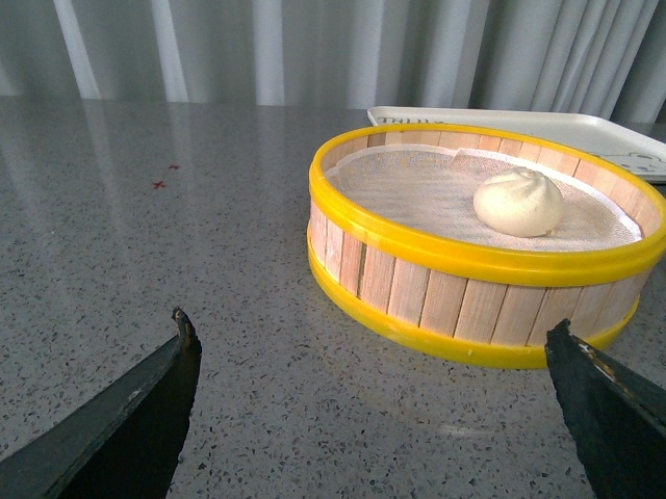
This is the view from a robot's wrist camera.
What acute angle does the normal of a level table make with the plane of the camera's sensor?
31 degrees.
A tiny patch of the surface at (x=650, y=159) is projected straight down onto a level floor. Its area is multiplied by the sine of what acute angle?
88 degrees.
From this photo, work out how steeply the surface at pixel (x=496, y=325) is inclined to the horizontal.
89 degrees.
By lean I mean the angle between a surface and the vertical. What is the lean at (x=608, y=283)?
6 degrees.
